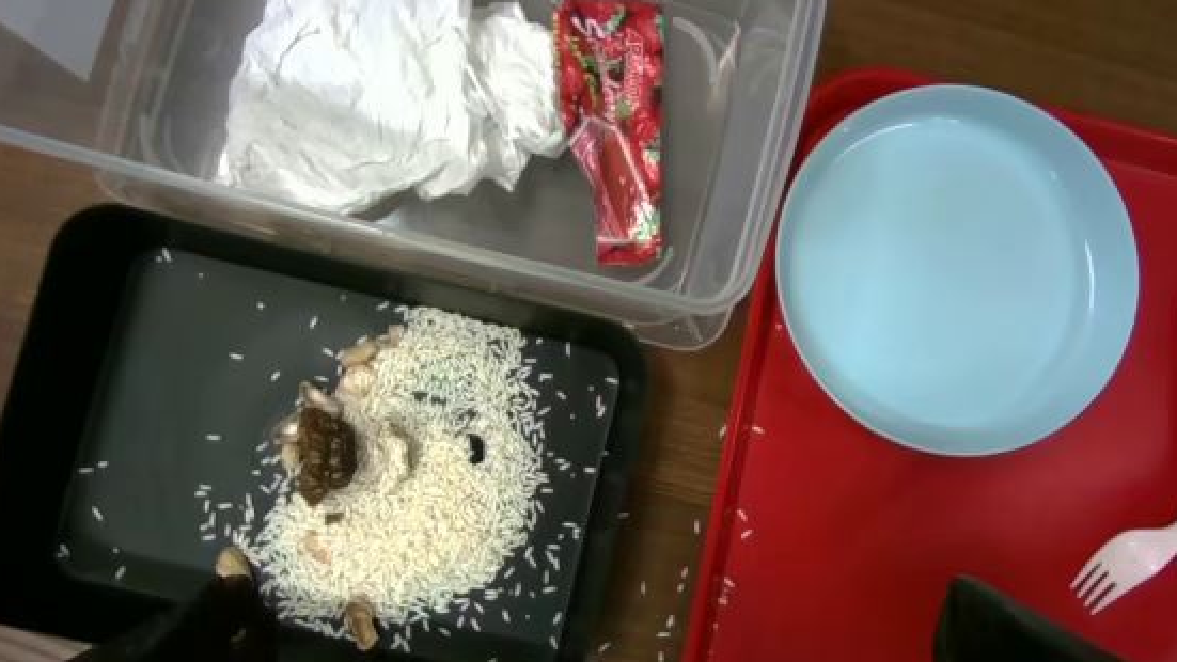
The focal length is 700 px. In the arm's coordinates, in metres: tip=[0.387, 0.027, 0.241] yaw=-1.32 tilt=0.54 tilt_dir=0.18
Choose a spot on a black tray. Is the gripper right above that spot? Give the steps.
Black tray: at (131, 385)
Where the gripper would land: (582, 480)
Gap right in the image ≈ -0.220 m
Gap up in the image ≈ 0.045 m
Image right, in the arm's axes = (cos(yaw), sin(yaw)) = (cos(-1.32), sin(-1.32)) = (0.248, -0.969)
Image up, in the arm's axes = (-sin(yaw), cos(yaw)) = (0.969, 0.248)
Move = gap right × image right + gap up × image up = -0.220 × (0.248, -0.969) + 0.045 × (0.969, 0.248) = (-0.011, 0.224) m
New position = tip + move = (0.387, 0.027) + (-0.011, 0.224) = (0.376, 0.251) m
Distance to move = √((-0.011)² + 0.224²) = 0.224 m
Lined up (within 0.02 m)? 0.224 ≥ 0.02, so no
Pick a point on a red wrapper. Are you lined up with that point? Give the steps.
Red wrapper: at (607, 28)
Where the gripper would land: (582, 480)
Gap right in the image ≈ 0.010 m
Gap up in the image ≈ 0.221 m
Image right, in the arm's axes = (cos(yaw), sin(yaw)) = (cos(-1.32), sin(-1.32)) = (0.248, -0.969)
Image up, in the arm's axes = (-sin(yaw), cos(yaw)) = (0.969, 0.248)
Move = gap right × image right + gap up × image up = 0.010 × (0.248, -0.969) + 0.221 × (0.969, 0.248) = (0.217, 0.045) m
New position = tip + move = (0.387, 0.027) + (0.217, 0.045) = (0.604, 0.072) m
Distance to move = √(0.217² + 0.045²) = 0.222 m
Lined up (within 0.02 m)? 0.222 ≥ 0.02, so no
